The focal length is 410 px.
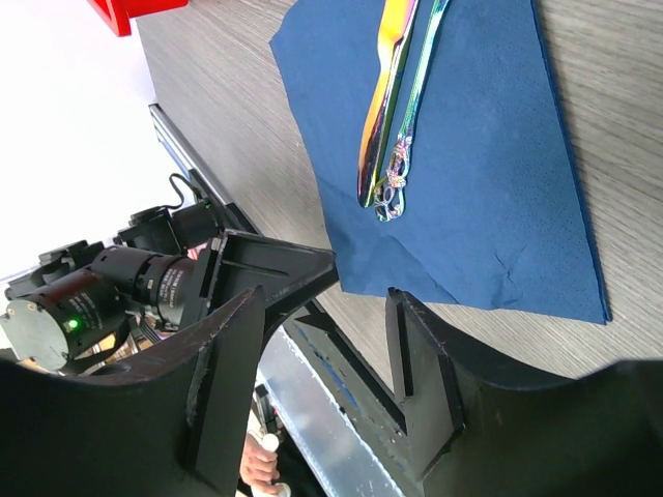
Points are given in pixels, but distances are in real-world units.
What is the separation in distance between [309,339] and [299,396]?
219 millimetres

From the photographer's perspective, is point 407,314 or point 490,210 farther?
point 490,210

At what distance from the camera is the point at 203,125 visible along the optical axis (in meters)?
0.529

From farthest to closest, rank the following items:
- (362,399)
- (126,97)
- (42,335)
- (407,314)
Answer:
(126,97)
(362,399)
(42,335)
(407,314)

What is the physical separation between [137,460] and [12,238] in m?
0.919

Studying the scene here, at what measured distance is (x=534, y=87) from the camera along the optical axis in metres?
0.151

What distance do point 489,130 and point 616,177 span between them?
53 millimetres

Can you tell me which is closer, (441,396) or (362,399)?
(441,396)

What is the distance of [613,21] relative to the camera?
12.4cm

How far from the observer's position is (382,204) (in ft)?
0.847

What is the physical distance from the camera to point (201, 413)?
80 millimetres

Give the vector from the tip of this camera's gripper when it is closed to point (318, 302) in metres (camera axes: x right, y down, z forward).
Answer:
(-0.013, 0.042, 0.296)

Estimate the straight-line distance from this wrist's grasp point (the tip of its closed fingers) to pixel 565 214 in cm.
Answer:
10.2

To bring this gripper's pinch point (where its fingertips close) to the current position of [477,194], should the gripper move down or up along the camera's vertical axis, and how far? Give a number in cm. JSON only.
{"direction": "up", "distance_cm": 4.4}

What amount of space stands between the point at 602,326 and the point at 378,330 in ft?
0.640

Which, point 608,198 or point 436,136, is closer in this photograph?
point 608,198

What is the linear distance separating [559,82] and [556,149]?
2.4cm

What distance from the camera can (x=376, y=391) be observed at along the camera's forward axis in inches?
16.07

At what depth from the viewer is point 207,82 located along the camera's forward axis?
452 mm

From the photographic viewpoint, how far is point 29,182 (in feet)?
2.378

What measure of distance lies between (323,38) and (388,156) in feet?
0.272

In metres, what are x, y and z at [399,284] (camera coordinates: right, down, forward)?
(0.046, 0.025, 0.281)

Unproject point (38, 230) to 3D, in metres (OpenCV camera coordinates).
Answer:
(-0.579, -0.035, 0.790)

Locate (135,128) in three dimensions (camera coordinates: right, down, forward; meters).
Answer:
(-0.382, -0.230, 0.778)

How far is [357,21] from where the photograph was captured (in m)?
0.215

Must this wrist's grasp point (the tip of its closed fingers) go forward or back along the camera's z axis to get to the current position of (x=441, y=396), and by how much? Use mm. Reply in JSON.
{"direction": "back", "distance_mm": 70}

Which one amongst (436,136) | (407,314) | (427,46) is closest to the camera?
(407,314)
